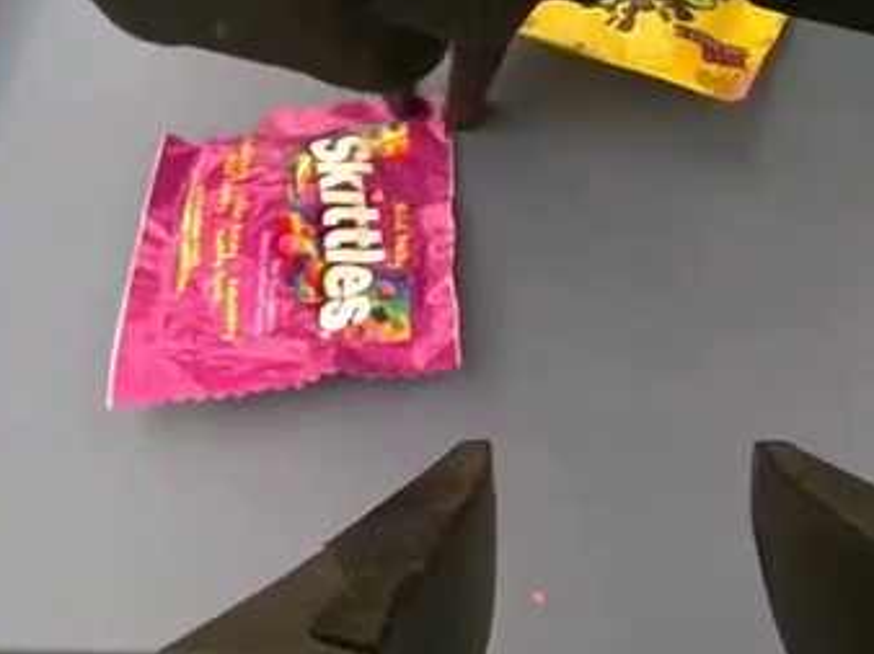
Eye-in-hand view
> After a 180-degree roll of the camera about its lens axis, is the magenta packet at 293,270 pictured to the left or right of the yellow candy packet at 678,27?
right
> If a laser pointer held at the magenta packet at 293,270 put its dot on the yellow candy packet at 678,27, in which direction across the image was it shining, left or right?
right
